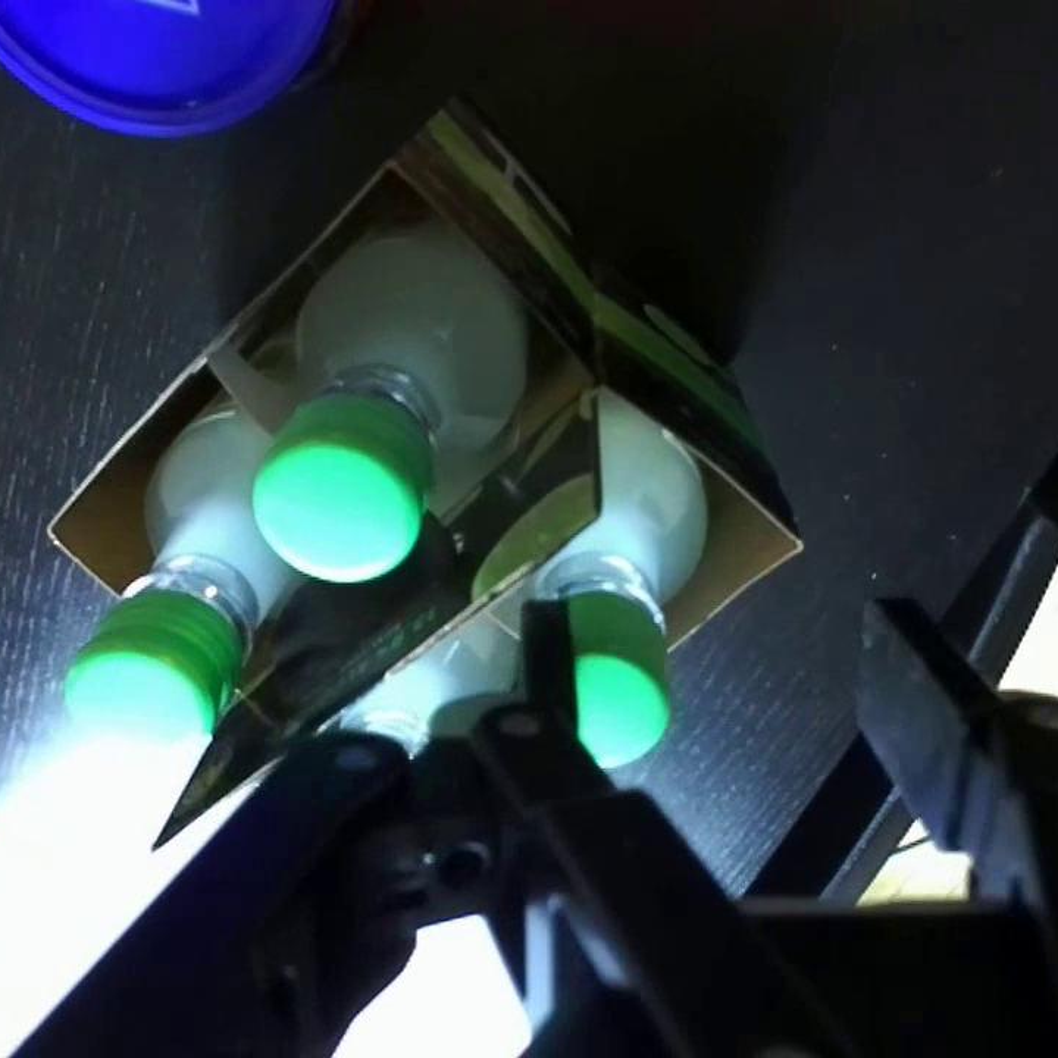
Any idea how wide the bottle at (415, 325) is, in mm? A rough figure will do. Answer in JSON.
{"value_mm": 40}
Work out how far the bottle at (415, 325) is from the camera's viewpoint. (in mm) A rough figure will do. Answer in JSON.
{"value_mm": 196}
